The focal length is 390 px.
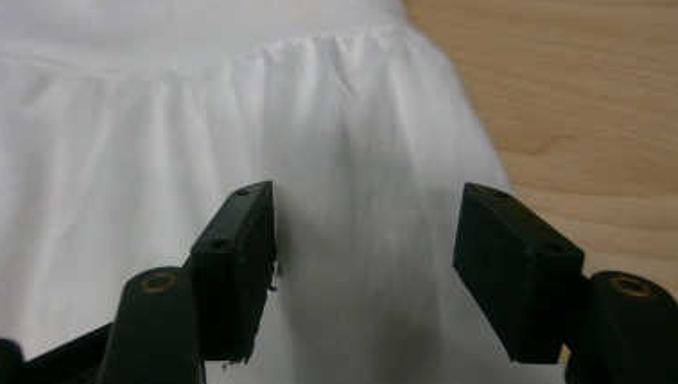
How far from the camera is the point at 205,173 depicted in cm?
16.2

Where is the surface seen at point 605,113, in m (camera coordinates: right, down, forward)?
(0.111, -0.033, 0.165)

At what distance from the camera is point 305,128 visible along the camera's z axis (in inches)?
6.31

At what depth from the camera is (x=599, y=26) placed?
0.620 feet

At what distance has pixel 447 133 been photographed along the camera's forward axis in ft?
0.51

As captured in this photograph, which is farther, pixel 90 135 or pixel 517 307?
pixel 90 135

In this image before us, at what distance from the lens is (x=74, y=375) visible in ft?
0.19

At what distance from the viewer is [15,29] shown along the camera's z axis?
20.2 cm

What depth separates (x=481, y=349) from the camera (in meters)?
0.10

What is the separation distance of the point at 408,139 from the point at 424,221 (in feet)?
0.12

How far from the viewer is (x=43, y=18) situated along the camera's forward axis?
20.4 centimetres

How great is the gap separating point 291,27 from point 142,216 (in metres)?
0.11

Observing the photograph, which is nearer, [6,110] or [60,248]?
[60,248]

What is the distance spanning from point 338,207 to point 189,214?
2.40 inches

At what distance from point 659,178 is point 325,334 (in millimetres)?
140

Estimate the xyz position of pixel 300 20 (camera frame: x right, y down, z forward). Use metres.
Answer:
(-0.019, -0.085, 0.193)

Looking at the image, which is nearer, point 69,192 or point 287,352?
point 287,352

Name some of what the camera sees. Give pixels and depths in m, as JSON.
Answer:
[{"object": "skirt", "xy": [128, 160], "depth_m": 0.169}]
